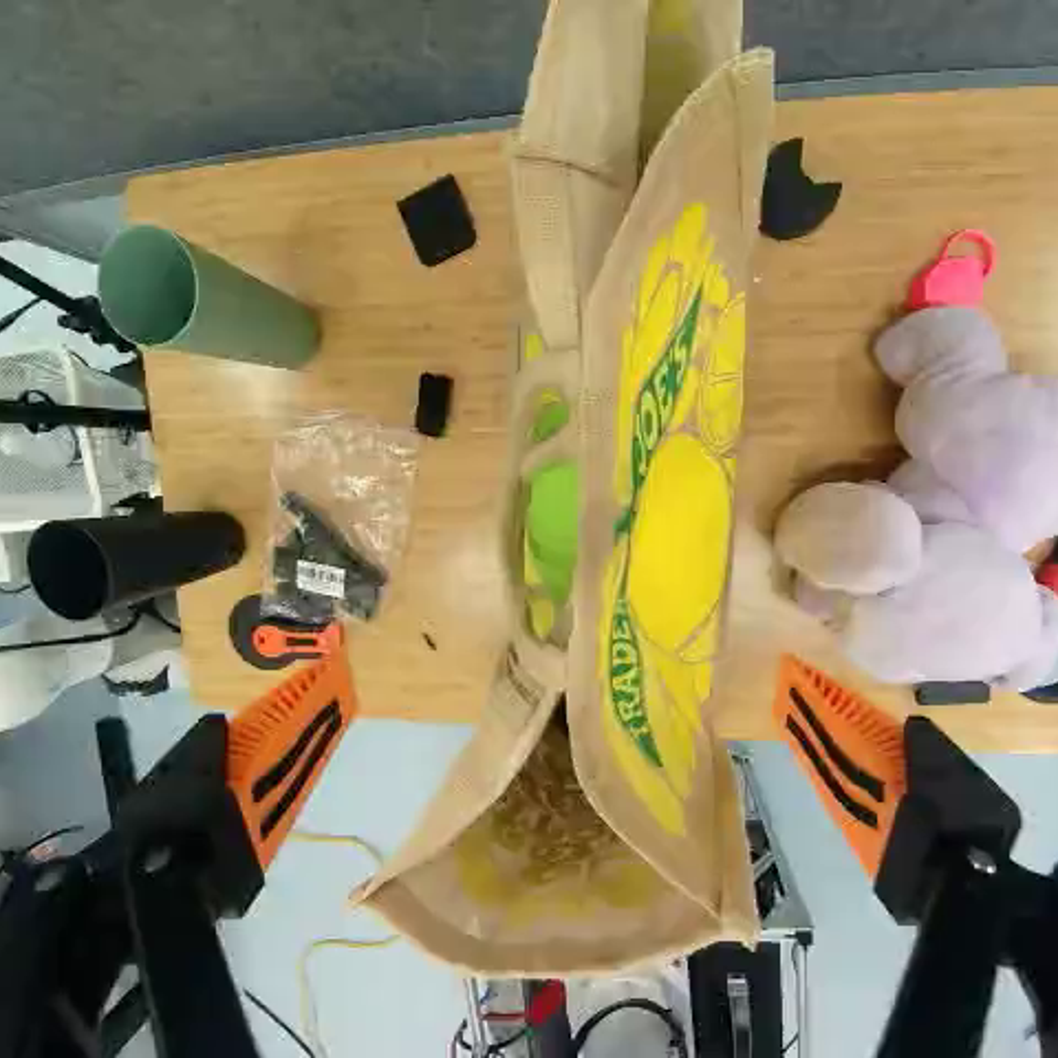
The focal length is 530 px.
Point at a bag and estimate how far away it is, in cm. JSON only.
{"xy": [578, 847], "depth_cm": 34.7}
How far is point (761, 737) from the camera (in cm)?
53.9
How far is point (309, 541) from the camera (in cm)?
55.9
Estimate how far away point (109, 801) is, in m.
1.504
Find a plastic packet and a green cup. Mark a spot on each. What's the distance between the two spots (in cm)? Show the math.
Plastic packet: pixel (344, 468), depth ≈ 54.8 cm
Green cup: pixel (168, 292), depth ≈ 42.2 cm
Gap in the image plane ≈ 15.6 cm
Depth gap = 54.8 - 42.2 = 12.6 cm
Straight-line distance = √(gap in the image plane² + depth gap²) = √(15.6² + 12.6²) = 20.1 cm
